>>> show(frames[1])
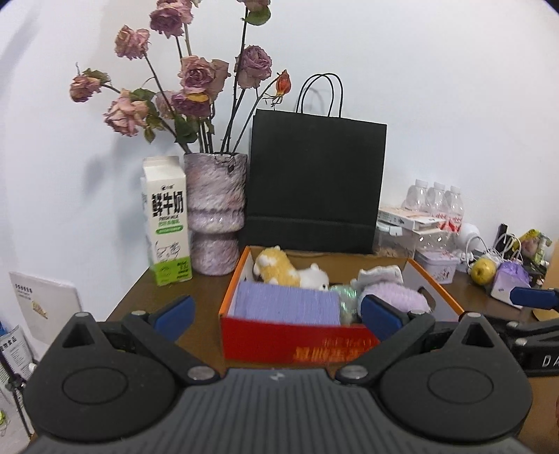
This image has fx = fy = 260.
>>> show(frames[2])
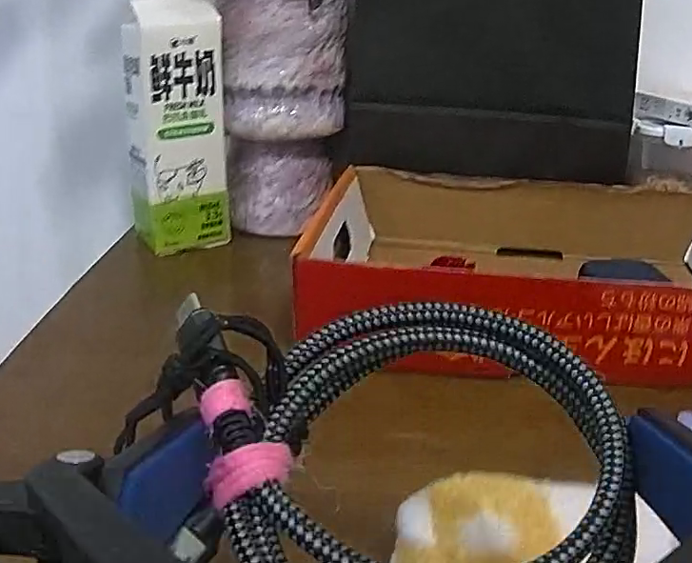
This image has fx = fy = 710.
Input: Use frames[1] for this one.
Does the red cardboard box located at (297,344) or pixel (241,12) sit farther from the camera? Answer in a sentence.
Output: My answer is pixel (241,12).
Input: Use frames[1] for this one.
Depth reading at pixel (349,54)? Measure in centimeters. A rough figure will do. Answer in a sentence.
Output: That's 49 cm.
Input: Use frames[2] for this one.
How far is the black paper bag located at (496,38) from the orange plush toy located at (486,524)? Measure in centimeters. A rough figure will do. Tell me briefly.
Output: Estimated: 46 cm.
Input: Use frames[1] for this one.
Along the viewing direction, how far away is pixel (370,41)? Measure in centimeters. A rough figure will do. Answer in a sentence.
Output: It's 47 cm away.
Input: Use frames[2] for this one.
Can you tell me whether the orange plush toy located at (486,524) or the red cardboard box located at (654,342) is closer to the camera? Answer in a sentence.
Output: The orange plush toy is the nearer one.
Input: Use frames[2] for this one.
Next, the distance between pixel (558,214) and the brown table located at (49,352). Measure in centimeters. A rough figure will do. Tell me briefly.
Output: 42 cm or so.
